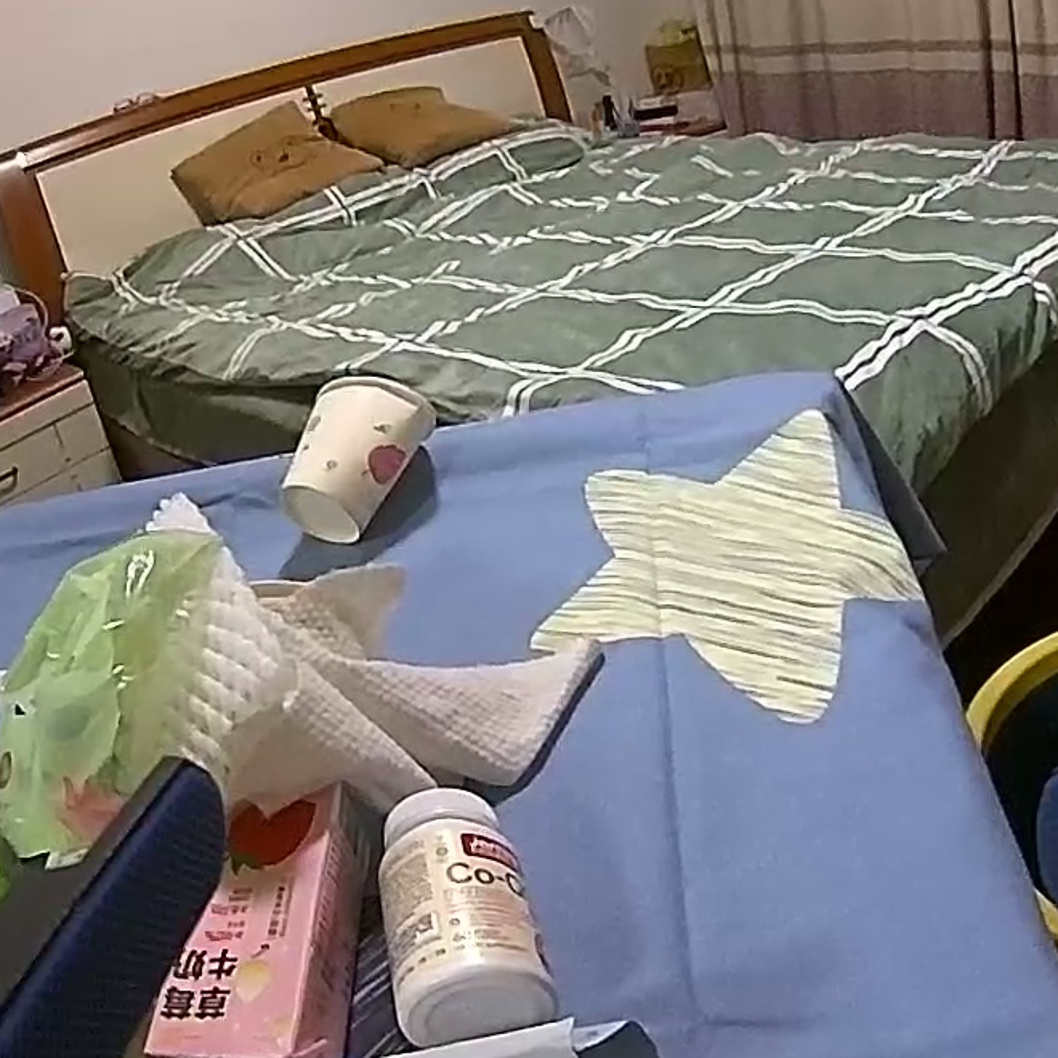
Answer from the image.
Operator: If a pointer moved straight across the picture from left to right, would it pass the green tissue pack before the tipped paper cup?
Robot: Yes.
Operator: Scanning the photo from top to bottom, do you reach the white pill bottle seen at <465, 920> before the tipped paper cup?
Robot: No.
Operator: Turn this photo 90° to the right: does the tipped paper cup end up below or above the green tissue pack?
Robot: Below.
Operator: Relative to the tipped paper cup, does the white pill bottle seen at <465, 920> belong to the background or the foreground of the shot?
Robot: The foreground.
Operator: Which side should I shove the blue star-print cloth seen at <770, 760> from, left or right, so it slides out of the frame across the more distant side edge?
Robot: Right.
